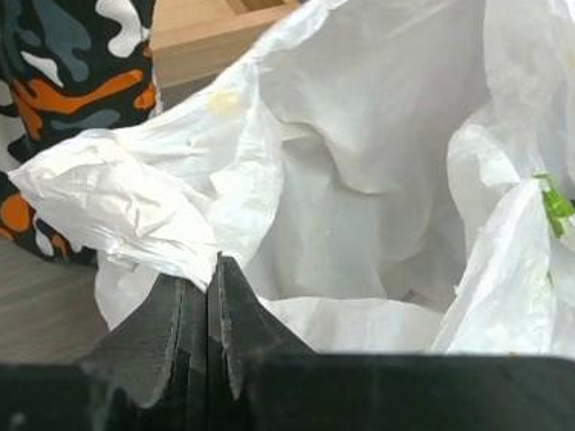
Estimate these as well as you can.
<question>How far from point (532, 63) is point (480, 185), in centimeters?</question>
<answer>about 6.6 centimeters</answer>
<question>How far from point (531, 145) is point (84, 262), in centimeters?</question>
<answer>about 28.8 centimeters</answer>
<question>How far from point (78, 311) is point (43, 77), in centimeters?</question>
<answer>about 17.5 centimeters</answer>
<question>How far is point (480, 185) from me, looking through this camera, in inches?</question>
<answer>about 12.9 inches</answer>
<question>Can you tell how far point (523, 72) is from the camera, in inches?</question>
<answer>about 12.4 inches</answer>
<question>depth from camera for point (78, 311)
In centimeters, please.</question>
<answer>about 39.4 centimeters</answer>
